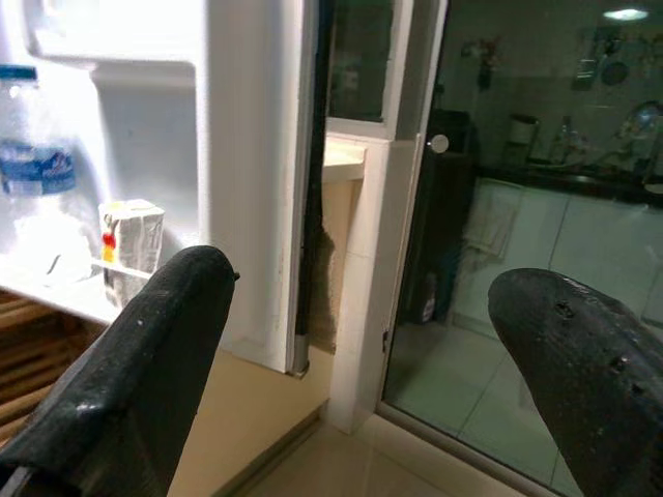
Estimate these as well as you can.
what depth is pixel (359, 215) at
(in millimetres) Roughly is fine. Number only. 1005
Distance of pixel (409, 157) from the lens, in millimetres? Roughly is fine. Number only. 1038
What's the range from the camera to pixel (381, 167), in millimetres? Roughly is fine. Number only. 963
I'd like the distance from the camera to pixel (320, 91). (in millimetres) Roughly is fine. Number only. 353
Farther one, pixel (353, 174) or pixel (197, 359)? pixel (353, 174)
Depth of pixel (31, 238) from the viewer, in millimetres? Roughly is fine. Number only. 416
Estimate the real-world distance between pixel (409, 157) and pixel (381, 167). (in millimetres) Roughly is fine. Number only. 115
